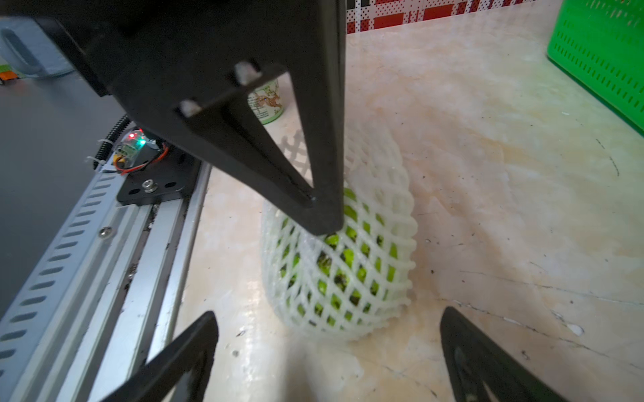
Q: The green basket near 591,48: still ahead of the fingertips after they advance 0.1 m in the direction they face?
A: yes
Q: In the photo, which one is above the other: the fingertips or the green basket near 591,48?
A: the green basket near 591,48
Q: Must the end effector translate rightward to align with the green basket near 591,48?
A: yes
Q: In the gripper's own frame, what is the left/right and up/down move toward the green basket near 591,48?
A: 0.295 m to the right, then 0.116 m up
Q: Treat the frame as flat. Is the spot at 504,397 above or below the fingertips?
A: below
